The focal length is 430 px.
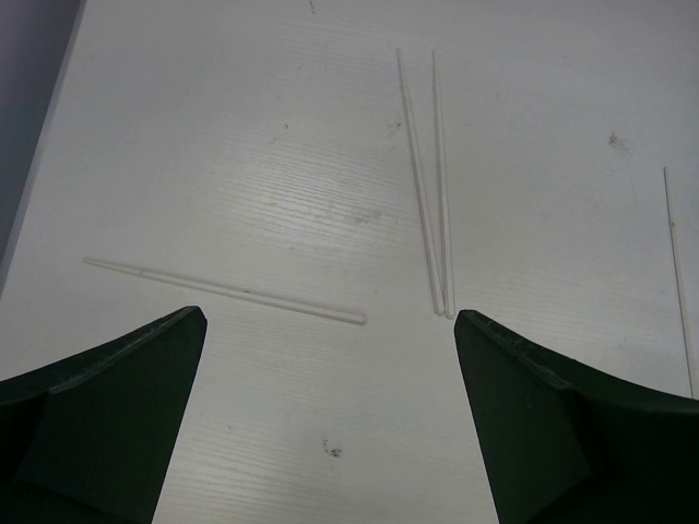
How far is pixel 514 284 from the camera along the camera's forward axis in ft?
1.145

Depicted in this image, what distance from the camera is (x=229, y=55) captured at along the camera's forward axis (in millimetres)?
363

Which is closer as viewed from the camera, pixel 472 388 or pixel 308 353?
pixel 472 388

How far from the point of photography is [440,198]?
355mm

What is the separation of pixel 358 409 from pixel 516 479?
9.61 inches

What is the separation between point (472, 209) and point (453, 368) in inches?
5.18

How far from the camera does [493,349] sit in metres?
0.113

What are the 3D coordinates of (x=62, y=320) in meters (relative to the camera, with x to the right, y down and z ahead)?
(-0.222, 0.040, 0.332)

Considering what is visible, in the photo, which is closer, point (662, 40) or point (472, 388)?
point (472, 388)

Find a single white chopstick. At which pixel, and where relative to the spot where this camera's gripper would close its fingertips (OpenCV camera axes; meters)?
(224, 289), offset (-0.090, 0.000, 0.190)

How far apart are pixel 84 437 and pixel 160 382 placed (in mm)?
32

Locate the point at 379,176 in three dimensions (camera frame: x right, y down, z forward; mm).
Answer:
(29, -77, 355)

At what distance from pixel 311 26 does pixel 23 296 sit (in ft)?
1.069

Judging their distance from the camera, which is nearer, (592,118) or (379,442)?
(379,442)

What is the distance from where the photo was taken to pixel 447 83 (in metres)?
0.367

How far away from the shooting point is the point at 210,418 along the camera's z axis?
32.8 cm

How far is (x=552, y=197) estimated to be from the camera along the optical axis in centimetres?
35.9

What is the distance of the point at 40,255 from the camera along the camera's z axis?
0.337 m
